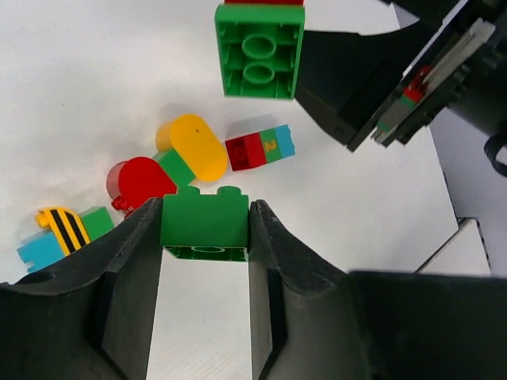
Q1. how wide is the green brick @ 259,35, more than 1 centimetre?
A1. Yes

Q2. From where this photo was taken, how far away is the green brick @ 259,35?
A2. 13.3 centimetres

